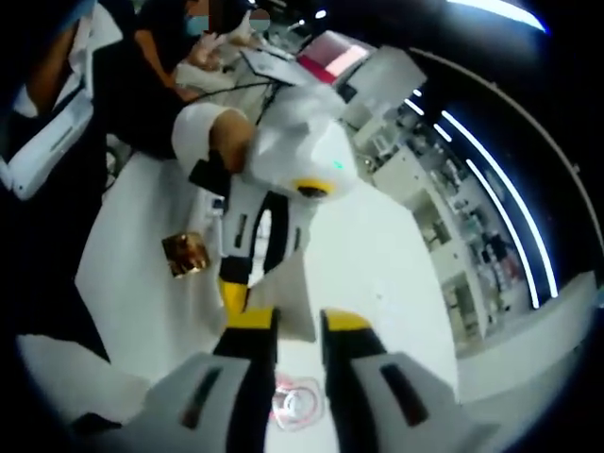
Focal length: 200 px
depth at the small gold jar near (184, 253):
25.1 cm
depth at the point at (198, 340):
19.9 cm
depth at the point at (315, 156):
11.5 cm
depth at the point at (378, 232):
61.8 cm
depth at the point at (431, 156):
392.5 cm
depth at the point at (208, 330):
21.4 cm
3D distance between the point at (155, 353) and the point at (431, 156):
543.4 cm
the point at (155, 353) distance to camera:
15.3 cm
